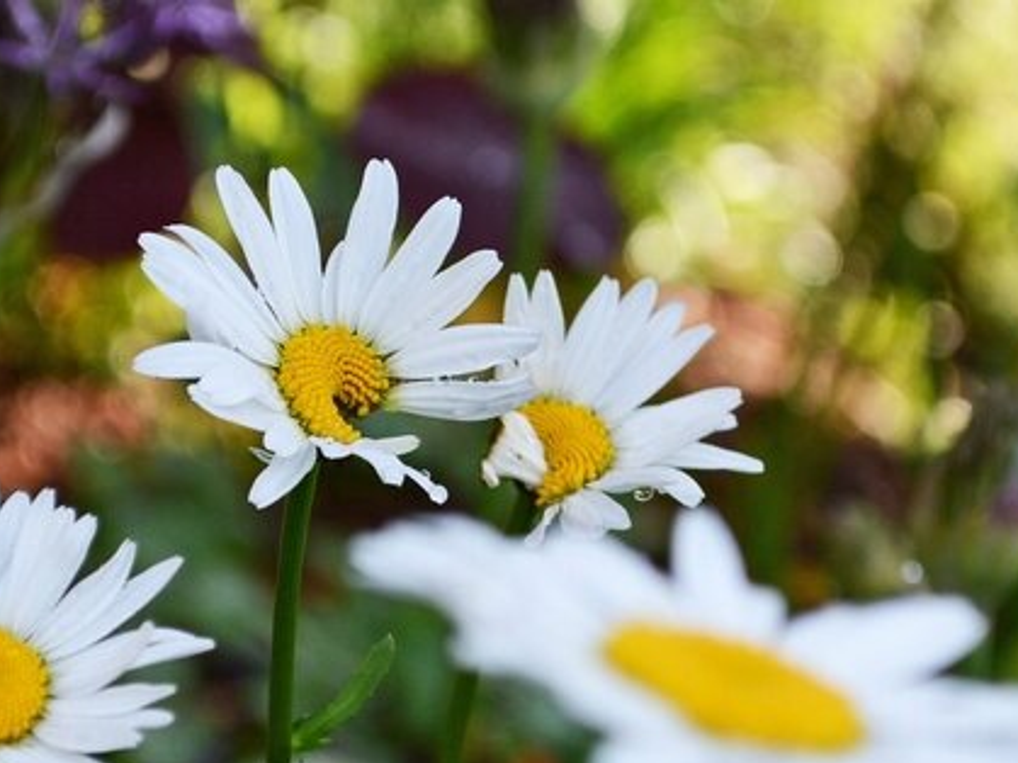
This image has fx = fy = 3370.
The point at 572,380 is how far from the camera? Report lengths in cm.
38
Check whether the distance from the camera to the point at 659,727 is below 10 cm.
Nope
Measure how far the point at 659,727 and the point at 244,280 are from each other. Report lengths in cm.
9
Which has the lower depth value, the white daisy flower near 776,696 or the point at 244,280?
white daisy flower near 776,696
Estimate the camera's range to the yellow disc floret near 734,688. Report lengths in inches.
11
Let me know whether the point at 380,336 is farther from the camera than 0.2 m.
Yep
